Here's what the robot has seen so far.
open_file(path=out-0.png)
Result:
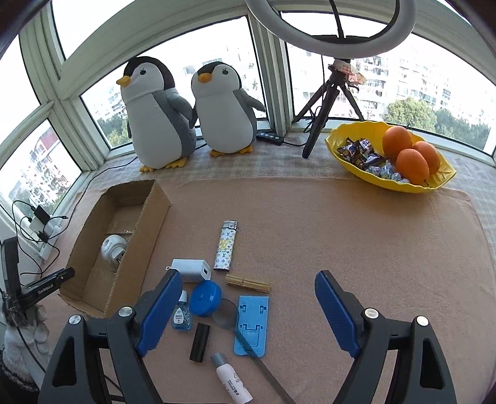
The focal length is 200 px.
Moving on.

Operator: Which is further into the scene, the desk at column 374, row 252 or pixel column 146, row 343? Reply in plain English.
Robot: It would be the desk at column 374, row 252.
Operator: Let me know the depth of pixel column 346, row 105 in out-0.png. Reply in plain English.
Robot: It's 16.4 inches away.
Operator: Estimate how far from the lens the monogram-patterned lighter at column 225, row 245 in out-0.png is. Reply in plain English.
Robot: 10.8 inches from the camera.
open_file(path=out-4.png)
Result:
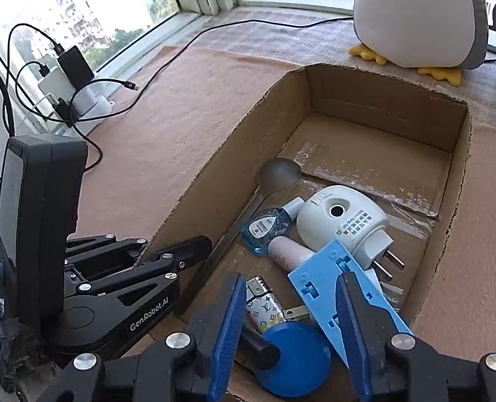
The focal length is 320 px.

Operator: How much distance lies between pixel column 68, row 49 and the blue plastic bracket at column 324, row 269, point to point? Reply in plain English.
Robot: Roughly 18.5 inches.
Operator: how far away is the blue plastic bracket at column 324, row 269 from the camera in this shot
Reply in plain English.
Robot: The depth is 6.6 inches.
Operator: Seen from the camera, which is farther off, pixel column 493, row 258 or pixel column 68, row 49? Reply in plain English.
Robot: It's pixel column 68, row 49.
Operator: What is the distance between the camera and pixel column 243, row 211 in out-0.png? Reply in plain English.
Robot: Close to 12.8 inches.
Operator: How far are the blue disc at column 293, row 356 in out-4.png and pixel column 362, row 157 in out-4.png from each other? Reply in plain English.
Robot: My estimate is 7.2 inches.
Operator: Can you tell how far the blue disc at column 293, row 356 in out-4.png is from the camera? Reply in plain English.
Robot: Approximately 6.8 inches.
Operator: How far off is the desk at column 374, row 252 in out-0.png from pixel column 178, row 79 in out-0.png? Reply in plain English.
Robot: Around 22.0 inches.
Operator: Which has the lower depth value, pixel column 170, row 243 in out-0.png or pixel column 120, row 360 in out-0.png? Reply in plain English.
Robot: The closer one is pixel column 120, row 360 in out-0.png.
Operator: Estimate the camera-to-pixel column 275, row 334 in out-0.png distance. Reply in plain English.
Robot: I'd say 7.5 inches.
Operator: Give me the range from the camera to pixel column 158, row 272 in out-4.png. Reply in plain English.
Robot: Approximately 7.0 inches.
